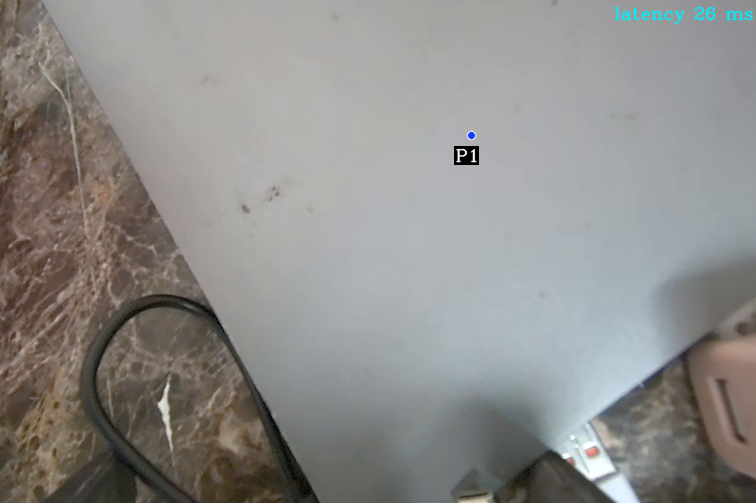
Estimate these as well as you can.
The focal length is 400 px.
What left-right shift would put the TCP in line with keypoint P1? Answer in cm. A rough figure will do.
About 4 cm to the right.

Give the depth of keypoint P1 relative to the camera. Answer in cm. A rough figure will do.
About 10 cm from the camera.

